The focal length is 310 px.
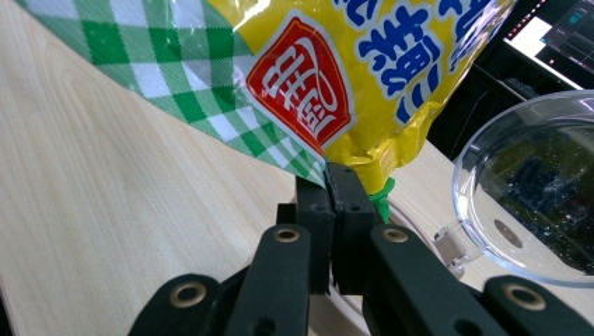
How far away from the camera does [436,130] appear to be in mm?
2058

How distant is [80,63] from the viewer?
0.257 metres

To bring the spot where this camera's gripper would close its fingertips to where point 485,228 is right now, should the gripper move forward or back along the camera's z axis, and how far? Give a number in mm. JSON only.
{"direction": "forward", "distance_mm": 30}

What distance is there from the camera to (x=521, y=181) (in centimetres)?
14.2

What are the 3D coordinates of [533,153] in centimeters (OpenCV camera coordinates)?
(10.9, -0.7, 14.0)

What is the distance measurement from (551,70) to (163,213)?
185.0 centimetres

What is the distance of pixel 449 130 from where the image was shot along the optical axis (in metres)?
1.957

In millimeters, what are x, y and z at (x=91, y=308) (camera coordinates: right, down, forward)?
(-97, 67, 143)

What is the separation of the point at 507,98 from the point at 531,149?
3.873 ft

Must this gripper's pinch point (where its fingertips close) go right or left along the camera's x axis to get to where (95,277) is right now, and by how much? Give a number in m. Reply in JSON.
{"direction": "left", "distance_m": 0.110}

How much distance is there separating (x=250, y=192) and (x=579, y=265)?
198 mm

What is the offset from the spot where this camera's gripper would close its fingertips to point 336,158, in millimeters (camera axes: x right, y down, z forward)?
(7, -10, 11)

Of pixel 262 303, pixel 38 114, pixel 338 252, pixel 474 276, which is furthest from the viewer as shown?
pixel 474 276

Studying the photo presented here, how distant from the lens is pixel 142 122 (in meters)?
0.244

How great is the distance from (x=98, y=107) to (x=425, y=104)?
0.232 meters

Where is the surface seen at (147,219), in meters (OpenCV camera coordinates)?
(-0.092, 0.032, 0.188)

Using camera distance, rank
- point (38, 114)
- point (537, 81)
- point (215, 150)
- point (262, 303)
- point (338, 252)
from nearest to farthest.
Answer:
point (262, 303) → point (338, 252) → point (38, 114) → point (215, 150) → point (537, 81)

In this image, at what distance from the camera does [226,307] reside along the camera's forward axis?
60 millimetres

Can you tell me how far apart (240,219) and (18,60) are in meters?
0.204

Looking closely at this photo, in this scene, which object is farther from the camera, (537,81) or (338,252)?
(537,81)

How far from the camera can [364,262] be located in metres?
0.077

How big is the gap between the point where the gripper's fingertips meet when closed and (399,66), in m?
0.056

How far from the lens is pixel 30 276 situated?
14.1 centimetres

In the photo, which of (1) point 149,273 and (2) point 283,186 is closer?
(1) point 149,273

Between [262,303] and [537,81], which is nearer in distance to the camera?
[262,303]

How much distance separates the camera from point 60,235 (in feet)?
0.521

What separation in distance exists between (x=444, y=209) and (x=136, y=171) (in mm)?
370
